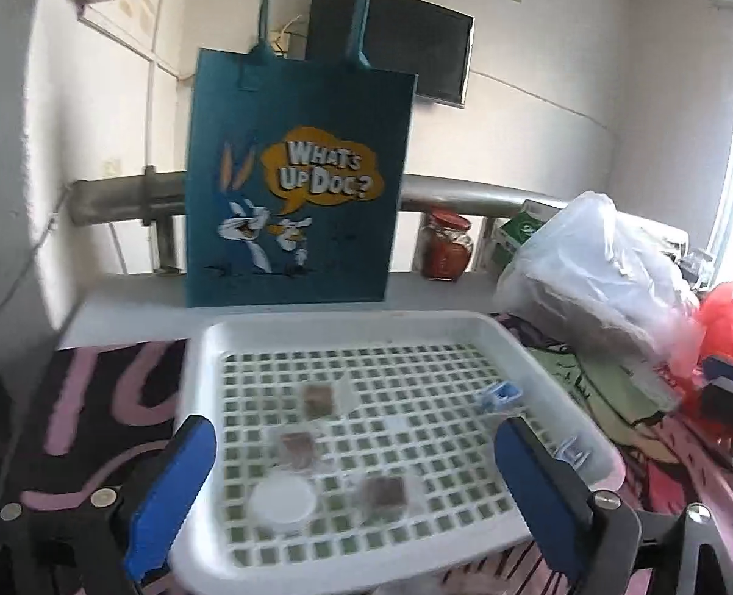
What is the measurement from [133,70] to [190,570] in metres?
0.852

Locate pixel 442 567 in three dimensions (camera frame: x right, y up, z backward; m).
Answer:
(0.041, -0.138, -0.154)

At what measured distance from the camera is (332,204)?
434 millimetres

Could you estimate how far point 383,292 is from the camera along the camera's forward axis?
1.609 ft

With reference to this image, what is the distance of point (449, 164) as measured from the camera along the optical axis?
1719mm

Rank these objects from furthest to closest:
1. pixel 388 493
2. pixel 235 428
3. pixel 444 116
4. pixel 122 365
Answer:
pixel 444 116 > pixel 122 365 > pixel 235 428 > pixel 388 493

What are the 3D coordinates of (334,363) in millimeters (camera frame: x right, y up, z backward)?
(-29, -59, -337)

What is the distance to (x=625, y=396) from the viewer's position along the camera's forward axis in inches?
13.92

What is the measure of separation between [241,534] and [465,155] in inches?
72.92

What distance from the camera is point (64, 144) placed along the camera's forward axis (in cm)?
32.1

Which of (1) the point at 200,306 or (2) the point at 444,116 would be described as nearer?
(1) the point at 200,306

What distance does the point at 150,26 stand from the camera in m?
0.599

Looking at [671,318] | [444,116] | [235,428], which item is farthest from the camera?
[444,116]

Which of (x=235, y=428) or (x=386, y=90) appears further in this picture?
(x=386, y=90)

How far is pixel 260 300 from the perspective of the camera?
1.445 feet

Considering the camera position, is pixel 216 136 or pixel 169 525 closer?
pixel 169 525

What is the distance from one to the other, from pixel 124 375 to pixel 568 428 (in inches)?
15.45

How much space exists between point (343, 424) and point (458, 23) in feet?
5.721

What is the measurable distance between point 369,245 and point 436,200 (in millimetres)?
182

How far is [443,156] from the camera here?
5.550ft

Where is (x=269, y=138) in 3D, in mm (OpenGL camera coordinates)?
(-105, 176, -378)

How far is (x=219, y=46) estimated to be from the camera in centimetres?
113.5

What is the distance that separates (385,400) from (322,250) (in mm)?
216
